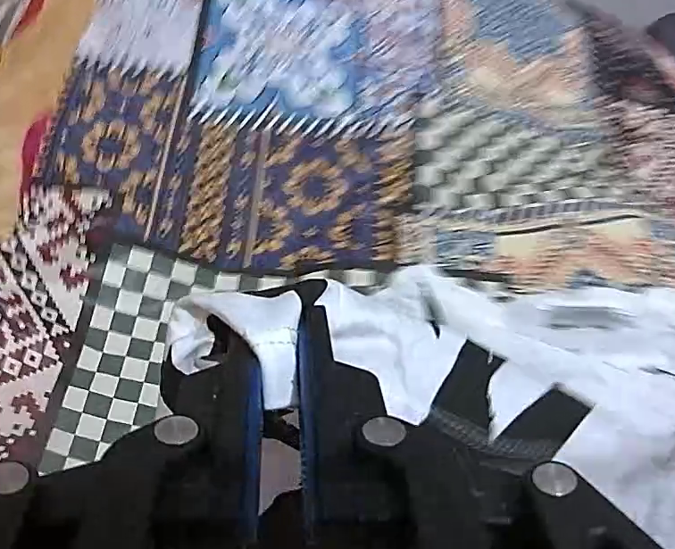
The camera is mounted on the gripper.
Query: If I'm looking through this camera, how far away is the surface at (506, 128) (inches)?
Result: Approx. 17.1 in.
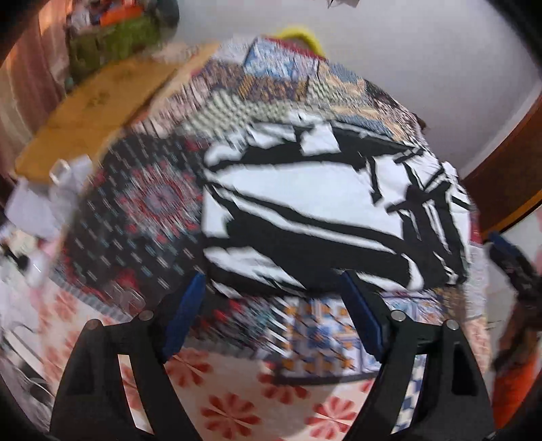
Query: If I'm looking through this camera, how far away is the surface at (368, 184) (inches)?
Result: Approx. 9.8 in.
